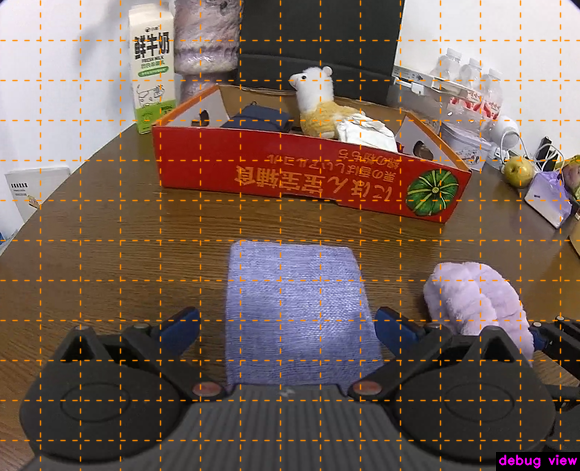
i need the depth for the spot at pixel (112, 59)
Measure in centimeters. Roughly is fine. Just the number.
44

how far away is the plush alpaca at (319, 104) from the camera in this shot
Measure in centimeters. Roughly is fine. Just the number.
36

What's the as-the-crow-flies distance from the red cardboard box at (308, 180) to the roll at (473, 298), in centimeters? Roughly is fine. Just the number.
18

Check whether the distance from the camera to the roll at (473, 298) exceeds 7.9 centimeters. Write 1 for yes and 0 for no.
1

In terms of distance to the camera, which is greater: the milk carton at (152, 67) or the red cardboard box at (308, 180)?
milk carton

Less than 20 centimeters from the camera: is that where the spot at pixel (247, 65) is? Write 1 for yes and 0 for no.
0

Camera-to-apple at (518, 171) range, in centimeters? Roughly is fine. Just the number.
41

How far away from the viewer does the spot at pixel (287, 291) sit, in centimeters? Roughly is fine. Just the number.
18

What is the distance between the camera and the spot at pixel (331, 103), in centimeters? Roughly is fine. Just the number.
37

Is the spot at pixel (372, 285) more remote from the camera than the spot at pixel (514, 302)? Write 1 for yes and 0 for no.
1

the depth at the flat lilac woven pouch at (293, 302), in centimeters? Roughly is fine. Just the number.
18

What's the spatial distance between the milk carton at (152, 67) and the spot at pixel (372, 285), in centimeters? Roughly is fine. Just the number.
44

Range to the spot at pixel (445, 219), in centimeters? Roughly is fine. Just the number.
27

